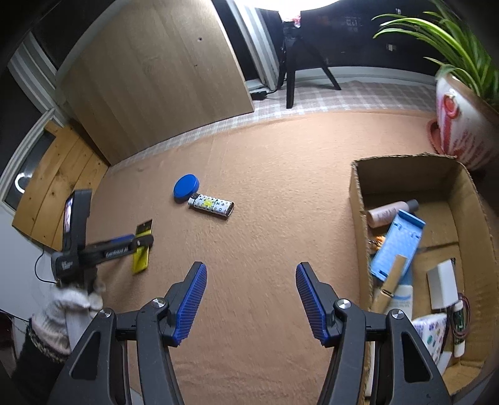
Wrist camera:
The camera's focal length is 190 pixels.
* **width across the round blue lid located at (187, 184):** 5.1 cm
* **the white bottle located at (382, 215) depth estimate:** 17.5 cm
